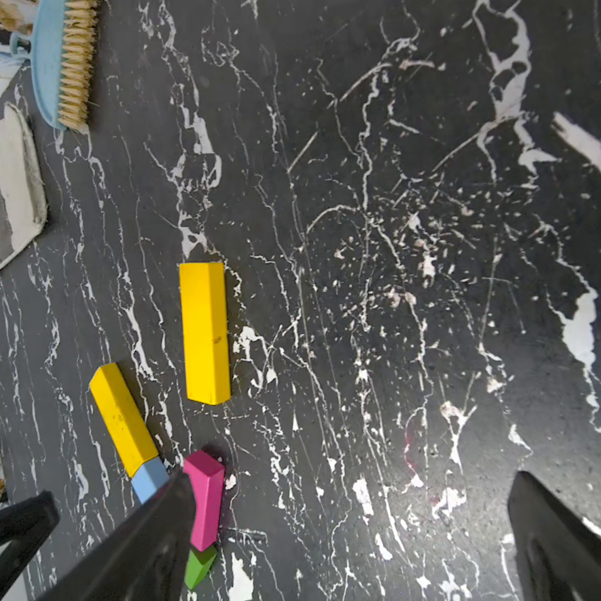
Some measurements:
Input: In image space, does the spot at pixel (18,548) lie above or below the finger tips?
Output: below
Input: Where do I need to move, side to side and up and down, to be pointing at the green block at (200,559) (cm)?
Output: left: 11.4 / down: 19.8
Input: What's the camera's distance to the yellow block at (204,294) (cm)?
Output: 23.9
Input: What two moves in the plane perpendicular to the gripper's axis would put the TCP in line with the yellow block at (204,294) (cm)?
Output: left: 10.2 / down: 2.3
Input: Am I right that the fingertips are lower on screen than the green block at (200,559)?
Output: no
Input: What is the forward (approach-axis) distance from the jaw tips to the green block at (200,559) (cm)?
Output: 8.8
